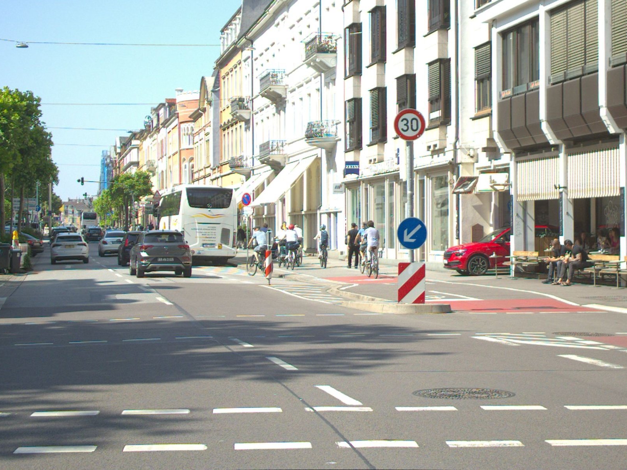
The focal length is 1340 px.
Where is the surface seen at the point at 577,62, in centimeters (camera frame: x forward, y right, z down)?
(3500, 690, -449)

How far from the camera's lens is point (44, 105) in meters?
54.4

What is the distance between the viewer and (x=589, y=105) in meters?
33.9

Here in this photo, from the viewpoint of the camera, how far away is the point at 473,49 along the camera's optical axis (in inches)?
1734

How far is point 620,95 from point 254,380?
2117 cm

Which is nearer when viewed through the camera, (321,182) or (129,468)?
(129,468)

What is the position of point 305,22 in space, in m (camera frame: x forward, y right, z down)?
(75.36, -0.48, -11.82)

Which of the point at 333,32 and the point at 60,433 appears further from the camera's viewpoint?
the point at 333,32

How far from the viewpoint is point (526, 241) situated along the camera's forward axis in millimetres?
40069

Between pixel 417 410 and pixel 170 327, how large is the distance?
10310mm

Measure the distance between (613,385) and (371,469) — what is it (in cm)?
519

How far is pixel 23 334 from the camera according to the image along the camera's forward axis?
19934 millimetres

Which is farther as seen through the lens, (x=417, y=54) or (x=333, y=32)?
(x=333, y=32)

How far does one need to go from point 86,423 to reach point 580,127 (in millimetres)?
26602

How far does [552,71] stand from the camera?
36091mm

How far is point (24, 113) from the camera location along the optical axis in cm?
5277

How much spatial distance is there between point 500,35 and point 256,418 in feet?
107

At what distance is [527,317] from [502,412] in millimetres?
12640

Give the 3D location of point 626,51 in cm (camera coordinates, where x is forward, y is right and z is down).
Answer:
(3209, 750, -437)

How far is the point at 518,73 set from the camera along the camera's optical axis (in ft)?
131

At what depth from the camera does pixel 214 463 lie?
828cm

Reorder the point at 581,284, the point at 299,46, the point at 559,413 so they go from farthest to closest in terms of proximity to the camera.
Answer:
the point at 299,46 > the point at 581,284 > the point at 559,413

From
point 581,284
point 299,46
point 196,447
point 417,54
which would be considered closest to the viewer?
point 196,447
